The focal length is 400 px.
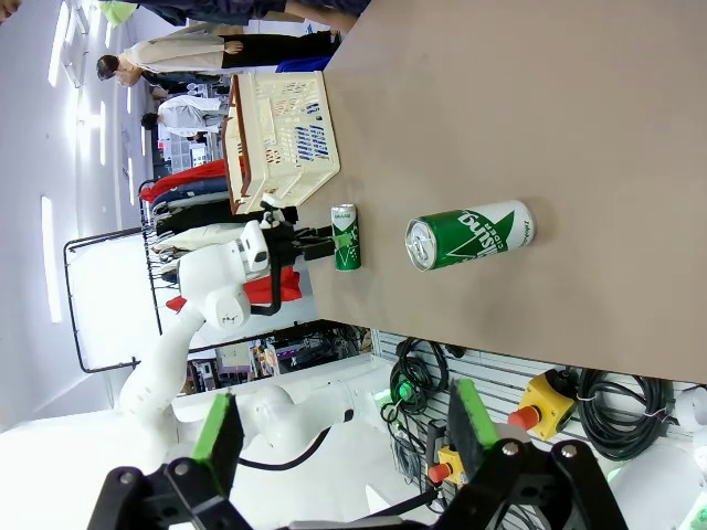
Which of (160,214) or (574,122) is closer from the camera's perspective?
(574,122)

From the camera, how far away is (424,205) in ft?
1.920

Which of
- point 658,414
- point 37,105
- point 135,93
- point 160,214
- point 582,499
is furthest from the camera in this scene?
point 135,93

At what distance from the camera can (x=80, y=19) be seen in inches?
124.66

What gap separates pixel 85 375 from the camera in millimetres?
3095

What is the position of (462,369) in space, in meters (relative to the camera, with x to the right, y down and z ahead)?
(0.234, 0.201, 0.811)

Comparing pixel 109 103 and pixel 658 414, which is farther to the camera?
pixel 109 103

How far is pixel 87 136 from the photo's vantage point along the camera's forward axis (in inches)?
162.68

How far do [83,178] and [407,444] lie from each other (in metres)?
4.718

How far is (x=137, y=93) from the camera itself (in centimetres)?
583.7

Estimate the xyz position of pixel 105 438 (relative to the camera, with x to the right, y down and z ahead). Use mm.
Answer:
(-1314, 873, 1708)

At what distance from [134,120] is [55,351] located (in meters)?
4.746

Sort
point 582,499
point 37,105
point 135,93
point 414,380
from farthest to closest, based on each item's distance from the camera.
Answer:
1. point 135,93
2. point 37,105
3. point 414,380
4. point 582,499

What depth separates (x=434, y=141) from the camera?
1.727 ft

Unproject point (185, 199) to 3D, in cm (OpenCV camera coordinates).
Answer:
(-92.9, -42.1, 205.6)

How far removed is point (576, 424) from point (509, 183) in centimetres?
38.8

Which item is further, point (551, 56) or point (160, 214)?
point (160, 214)

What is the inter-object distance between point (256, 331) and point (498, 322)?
2487 mm

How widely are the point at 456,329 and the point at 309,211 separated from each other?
0.665 meters

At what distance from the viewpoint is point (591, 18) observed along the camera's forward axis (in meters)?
0.257

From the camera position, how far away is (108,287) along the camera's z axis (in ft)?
8.230

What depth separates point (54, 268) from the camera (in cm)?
287.0

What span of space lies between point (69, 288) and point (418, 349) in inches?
103.78
